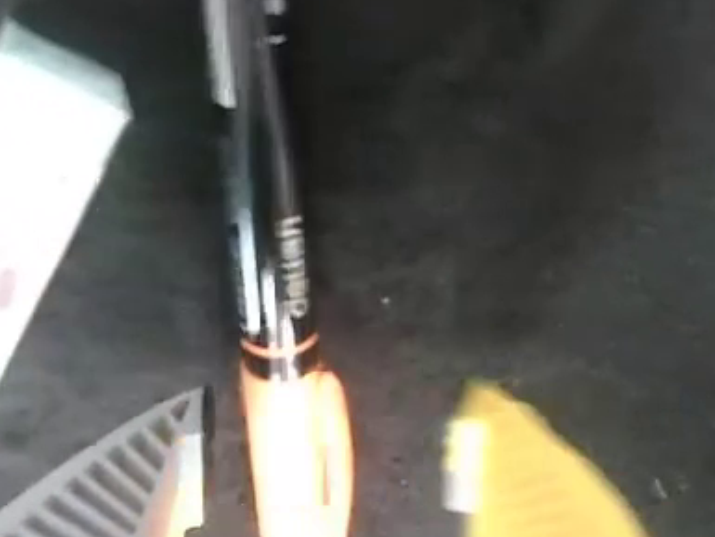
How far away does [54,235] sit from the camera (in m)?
0.119

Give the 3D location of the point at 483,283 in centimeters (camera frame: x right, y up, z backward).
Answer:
(2.1, -0.2, -14.8)

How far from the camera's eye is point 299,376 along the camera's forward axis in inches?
5.45

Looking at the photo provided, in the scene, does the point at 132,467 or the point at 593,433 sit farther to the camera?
the point at 593,433

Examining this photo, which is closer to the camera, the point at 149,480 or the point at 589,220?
the point at 149,480

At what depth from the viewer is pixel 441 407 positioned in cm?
15.9

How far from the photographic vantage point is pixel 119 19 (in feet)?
0.371

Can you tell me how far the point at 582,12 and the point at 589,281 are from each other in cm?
4.7

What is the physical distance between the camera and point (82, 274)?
0.130 metres

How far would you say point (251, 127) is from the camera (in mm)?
119

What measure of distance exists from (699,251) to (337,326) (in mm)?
63

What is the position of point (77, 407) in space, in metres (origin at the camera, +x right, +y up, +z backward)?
(-0.048, -0.024, -0.142)

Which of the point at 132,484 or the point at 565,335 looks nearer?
the point at 132,484

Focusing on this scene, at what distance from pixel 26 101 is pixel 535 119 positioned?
76 mm

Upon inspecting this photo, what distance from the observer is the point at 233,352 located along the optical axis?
5.68 inches

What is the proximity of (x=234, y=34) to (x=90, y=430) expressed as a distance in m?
0.074

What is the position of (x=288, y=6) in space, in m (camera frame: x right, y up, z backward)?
(-0.010, 0.037, -0.117)

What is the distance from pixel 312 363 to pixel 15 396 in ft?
0.165

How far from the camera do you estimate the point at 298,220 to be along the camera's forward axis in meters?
0.128

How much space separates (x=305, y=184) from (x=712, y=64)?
0.213 feet

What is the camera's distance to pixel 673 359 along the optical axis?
164mm
